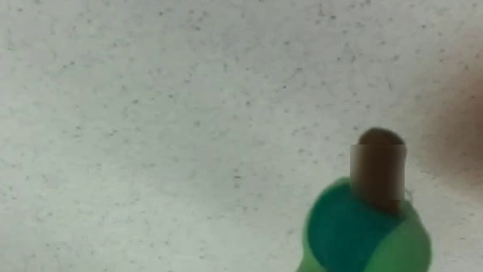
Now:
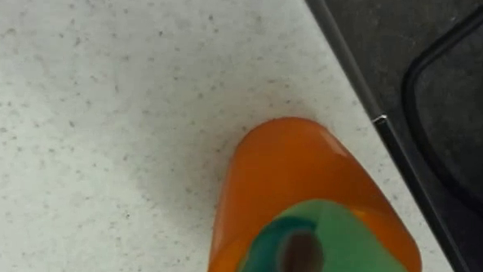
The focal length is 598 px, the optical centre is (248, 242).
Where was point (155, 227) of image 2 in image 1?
[438, 194]
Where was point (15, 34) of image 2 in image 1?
[301, 70]
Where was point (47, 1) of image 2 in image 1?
[324, 34]
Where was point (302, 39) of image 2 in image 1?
out of view
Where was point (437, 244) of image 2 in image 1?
out of view
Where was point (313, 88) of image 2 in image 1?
out of view
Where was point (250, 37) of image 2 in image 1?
out of view
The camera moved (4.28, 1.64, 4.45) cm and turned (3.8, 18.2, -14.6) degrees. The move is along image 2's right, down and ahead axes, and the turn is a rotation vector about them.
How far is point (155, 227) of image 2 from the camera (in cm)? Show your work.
Same point in image 1: (438, 194)
Lens distortion: small
With the camera's turn undone = (438, 194) rotated by (-3.8, -18.2, 14.6) degrees = (244, 258)
Disparity in x = 244 - 155 = 89 px
Pixels from centre = 244 - 248 = -4 px
Depth = (focal length * move right - pixels from centre * move ahead) / disparity = (598 * 4.28 - (-4) * 4.45) / 89 = (2559.44 - (-17.8)) / 89 = 2577.24 / 89 = 29.0 cm
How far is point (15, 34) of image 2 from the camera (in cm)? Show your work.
Same point in image 1: (301, 70)
Lens distortion: small
With the camera's turn undone = (301, 70) rotated by (-3.8, -18.2, 14.6) degrees = (148, 105)
Disparity in x = 148 - 15 = 133 px
Pixels from centre = 148 - 248 = -100 px
Depth = (focal length * move right - pixels from centre * move ahead) / disparity = (598 * 4.28 - (-100) * 4.45) / 133 = (2559.44 - (-445)) / 133 = 3004.44 / 133 = 22.6 cm
